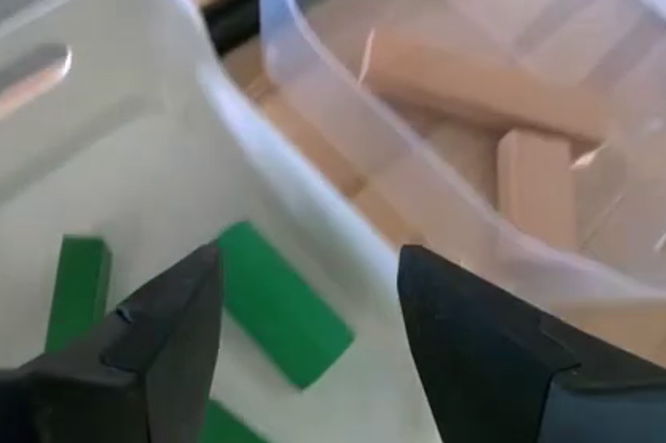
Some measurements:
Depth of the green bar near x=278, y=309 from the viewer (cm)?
19.3 centimetres

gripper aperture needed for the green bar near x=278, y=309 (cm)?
2.9 centimetres

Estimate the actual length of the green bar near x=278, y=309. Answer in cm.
6.0 centimetres

